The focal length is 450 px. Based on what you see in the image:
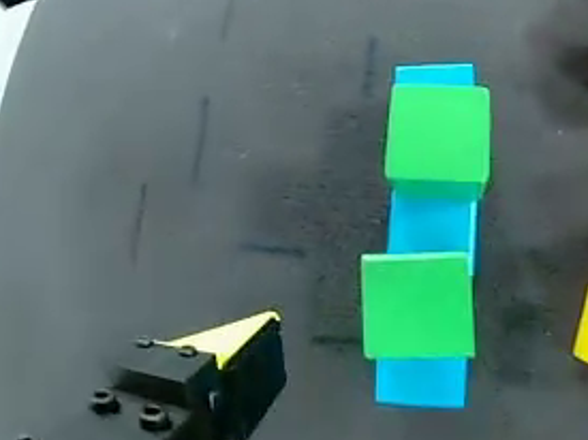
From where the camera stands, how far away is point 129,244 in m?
0.229

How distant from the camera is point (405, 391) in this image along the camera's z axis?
0.474ft

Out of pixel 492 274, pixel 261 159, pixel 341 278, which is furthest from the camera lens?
pixel 261 159

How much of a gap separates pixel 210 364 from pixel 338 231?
0.373ft

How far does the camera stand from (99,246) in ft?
0.776

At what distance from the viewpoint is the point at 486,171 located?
0.384 feet

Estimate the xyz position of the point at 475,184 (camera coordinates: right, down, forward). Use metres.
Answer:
(0.052, -0.010, 0.121)

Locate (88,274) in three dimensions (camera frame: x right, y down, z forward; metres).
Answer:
(-0.119, 0.033, 0.237)

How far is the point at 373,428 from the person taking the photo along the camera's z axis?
0.175 meters

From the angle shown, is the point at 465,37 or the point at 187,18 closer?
the point at 465,37

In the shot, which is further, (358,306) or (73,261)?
(73,261)

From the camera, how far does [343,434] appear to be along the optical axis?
0.178 meters

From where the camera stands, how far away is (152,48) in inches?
9.75

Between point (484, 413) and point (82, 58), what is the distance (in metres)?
0.307

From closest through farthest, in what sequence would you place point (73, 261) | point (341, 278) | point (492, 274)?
point (492, 274) < point (341, 278) < point (73, 261)

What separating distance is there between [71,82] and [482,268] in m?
0.273

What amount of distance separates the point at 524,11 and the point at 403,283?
15.1 cm

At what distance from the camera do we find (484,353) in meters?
0.163

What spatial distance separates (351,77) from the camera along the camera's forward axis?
200 millimetres

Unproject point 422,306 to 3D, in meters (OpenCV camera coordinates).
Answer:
(0.034, 0.024, 0.119)

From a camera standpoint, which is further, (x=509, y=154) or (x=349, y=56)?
(x=349, y=56)

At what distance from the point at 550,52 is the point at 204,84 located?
0.174 m

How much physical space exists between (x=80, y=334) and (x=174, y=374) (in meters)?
0.191
